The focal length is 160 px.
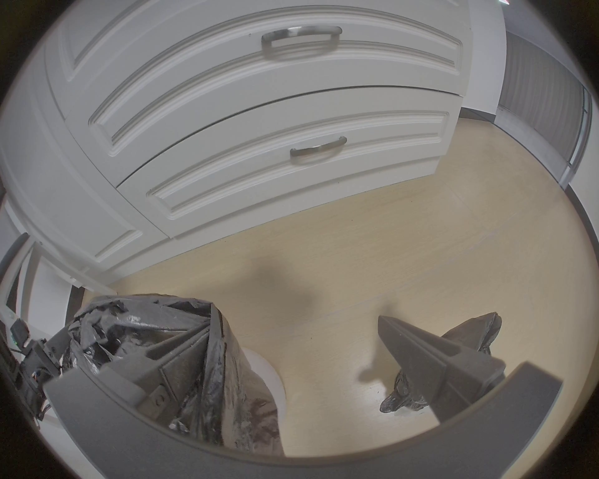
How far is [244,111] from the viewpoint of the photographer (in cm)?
19.5

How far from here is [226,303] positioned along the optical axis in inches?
12.66

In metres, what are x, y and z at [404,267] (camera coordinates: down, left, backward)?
(0.055, -0.213, -0.292)

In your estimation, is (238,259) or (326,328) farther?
(238,259)

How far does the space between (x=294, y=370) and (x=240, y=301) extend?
0.17 m

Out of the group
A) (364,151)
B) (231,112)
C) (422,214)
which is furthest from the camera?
(422,214)

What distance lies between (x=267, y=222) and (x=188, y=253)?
0.843ft

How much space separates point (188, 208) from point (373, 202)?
0.44 m

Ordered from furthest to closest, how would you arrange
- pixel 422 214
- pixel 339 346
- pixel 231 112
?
pixel 422 214 > pixel 339 346 > pixel 231 112

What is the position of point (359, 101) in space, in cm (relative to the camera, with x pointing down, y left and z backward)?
(-23.5, -10.2, -21.4)

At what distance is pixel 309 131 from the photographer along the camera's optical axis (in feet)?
0.81

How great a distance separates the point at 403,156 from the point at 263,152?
33.1 centimetres

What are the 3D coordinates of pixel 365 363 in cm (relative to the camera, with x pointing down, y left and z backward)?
(20.5, -10.9, -21.7)

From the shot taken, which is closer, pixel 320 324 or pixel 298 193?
pixel 320 324

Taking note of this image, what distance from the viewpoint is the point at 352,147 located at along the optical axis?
0.29 metres

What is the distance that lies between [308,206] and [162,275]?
479 millimetres

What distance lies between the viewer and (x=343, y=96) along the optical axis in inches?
8.03

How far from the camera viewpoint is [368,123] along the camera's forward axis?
25.1cm

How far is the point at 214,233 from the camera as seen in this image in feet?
1.28

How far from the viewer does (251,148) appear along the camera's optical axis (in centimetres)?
24.8

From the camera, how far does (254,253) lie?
377mm

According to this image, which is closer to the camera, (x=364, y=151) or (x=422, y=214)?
(x=364, y=151)

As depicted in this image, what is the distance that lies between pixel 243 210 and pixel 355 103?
1.026 ft
